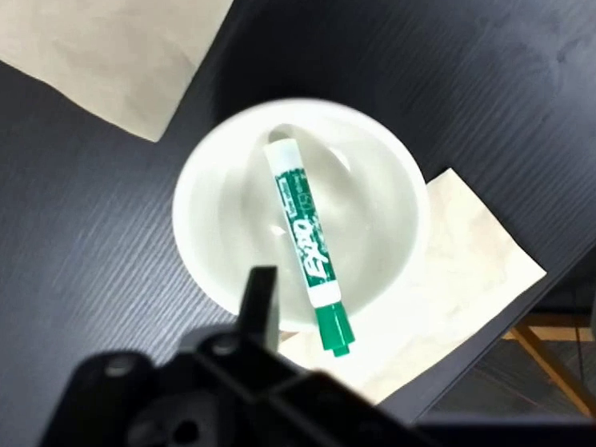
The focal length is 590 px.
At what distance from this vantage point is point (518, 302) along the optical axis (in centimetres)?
39.1

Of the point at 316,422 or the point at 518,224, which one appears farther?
the point at 518,224

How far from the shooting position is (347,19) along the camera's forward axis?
30.7cm

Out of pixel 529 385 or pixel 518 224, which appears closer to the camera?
pixel 518 224

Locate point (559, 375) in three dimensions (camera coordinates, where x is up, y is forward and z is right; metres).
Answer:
(-0.322, 1.219, 0.554)

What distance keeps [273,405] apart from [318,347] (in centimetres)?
31.8

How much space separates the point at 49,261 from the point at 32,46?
13.3cm

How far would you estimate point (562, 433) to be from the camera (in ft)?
0.30

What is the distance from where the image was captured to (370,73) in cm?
31.9

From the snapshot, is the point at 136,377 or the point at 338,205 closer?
the point at 136,377

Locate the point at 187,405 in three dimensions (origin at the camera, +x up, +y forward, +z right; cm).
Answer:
(-3.4, 11.3, -2.1)

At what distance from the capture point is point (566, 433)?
0.09 meters

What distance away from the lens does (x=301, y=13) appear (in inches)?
12.07

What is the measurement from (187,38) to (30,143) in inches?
4.40

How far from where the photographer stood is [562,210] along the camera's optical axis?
13.95 inches

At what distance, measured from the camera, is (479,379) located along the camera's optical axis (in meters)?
1.61

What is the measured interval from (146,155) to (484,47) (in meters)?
0.20

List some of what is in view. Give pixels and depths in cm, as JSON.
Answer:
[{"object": "white bowl", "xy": [385, 253], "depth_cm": 33.6}, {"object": "green marker", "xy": [303, 228], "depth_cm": 31.6}]
